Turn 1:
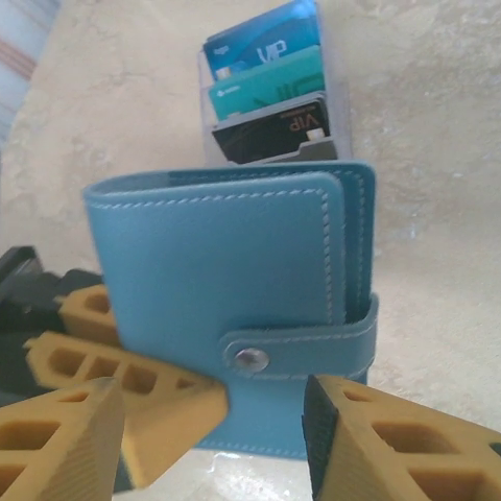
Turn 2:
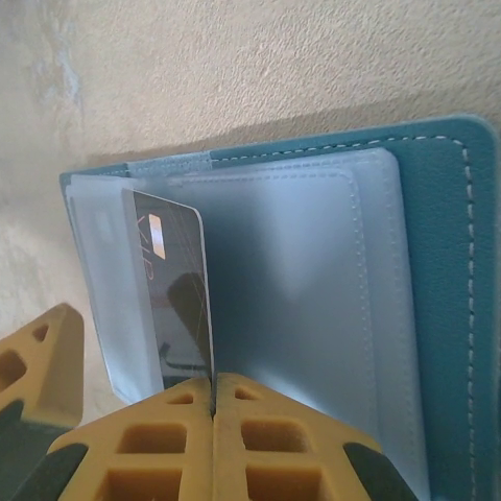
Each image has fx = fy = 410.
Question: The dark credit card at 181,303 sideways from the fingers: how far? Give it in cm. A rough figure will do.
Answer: 1 cm left or so.

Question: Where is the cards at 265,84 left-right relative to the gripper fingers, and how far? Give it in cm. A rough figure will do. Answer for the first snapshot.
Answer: Roughly 3 cm right for the cards at 265,84.

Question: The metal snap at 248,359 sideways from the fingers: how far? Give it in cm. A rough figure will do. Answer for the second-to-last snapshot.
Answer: It's 1 cm right.

